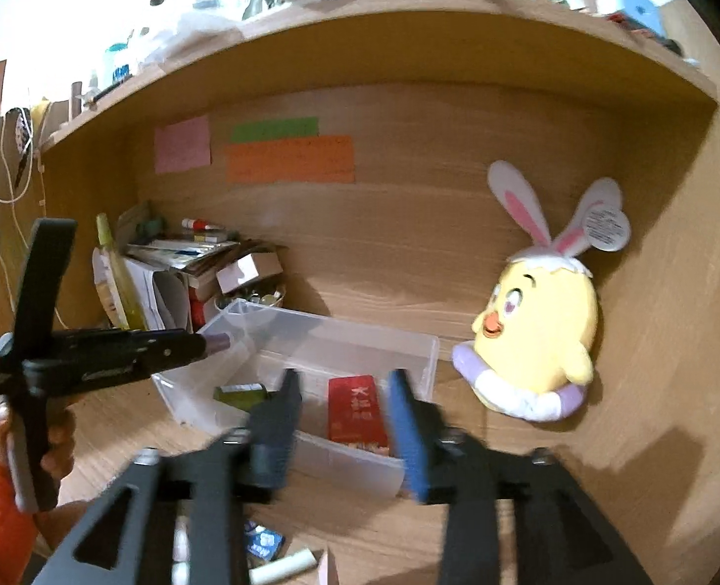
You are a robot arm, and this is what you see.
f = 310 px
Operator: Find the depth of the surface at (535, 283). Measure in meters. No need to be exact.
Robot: 0.25
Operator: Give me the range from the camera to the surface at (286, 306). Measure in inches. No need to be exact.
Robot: 20
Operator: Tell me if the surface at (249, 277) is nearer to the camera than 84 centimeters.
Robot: yes
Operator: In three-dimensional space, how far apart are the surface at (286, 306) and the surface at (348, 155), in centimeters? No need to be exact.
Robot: 26
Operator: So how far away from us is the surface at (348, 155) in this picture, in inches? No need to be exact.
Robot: 14
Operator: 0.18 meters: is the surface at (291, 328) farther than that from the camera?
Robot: yes
